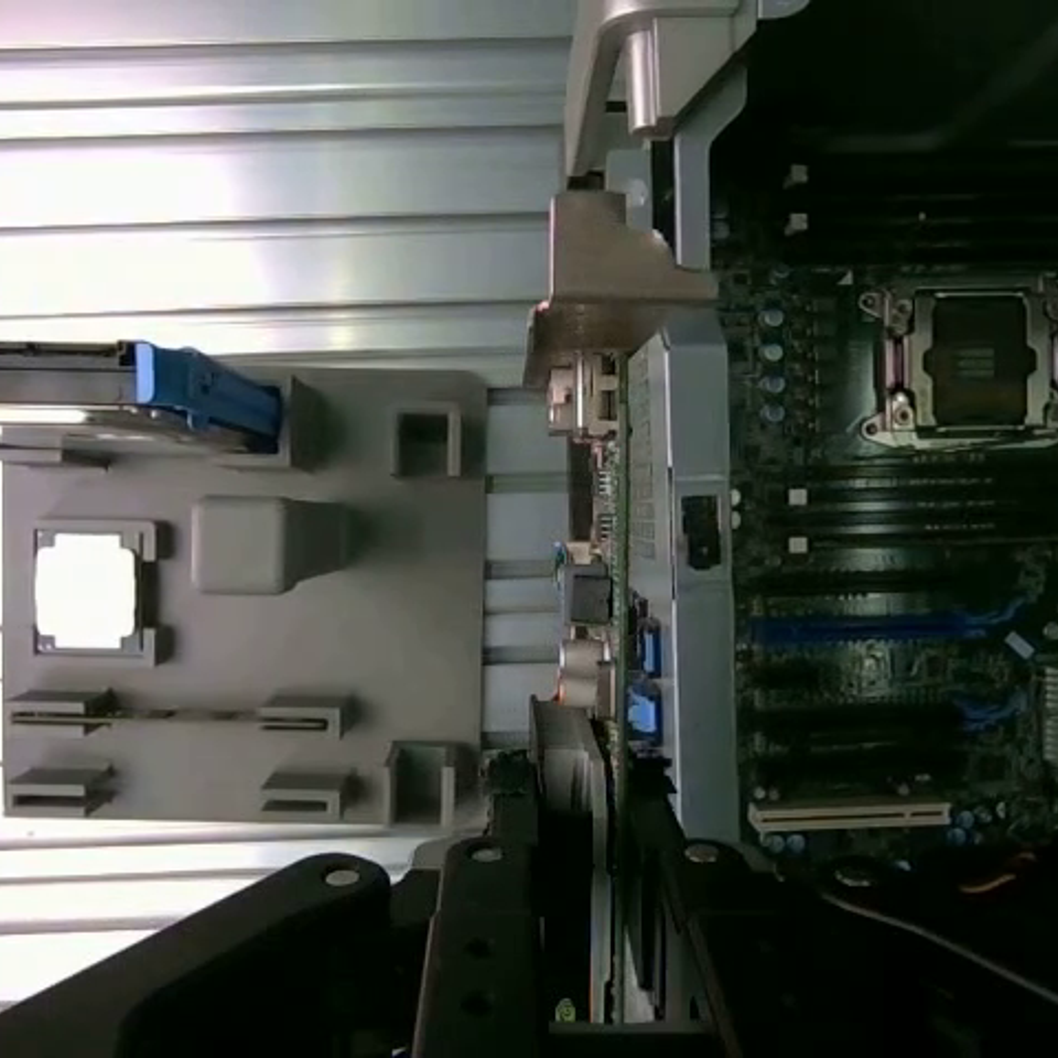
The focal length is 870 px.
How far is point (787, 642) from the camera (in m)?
0.38
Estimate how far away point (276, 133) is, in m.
0.39
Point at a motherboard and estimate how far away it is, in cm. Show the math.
Position in the image: (984, 347)
Endpoints: (974, 159), (987, 840)
Size in pixels = √((987 - 974)² + (840 - 159)²) = 681 px
True size ≈ 30.2 cm
Depth = focal length · true size / size in pixels = 870 · 30.2 / 681 = 38.6 cm
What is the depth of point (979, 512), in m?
0.38
